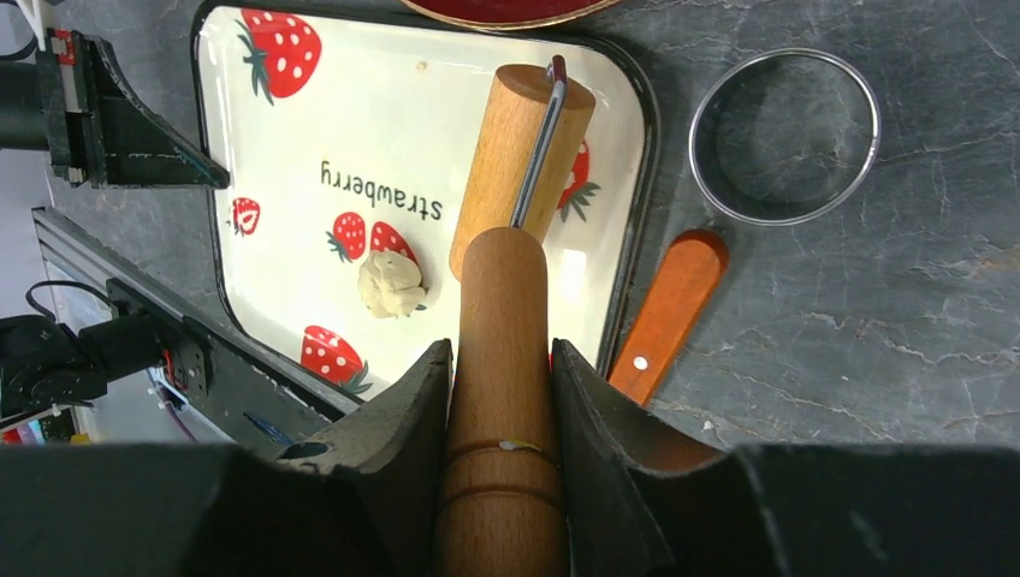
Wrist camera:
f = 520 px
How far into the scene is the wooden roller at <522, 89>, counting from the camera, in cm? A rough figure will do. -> That's 19 centimetres.
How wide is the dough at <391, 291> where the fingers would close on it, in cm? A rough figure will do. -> Approximately 4 centimetres.
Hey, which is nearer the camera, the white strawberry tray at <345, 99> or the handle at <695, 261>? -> The handle, by the look of it.
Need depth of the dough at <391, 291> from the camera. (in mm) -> It's 327 millimetres away.
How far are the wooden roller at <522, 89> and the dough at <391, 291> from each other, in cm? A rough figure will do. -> Close to 18 centimetres.
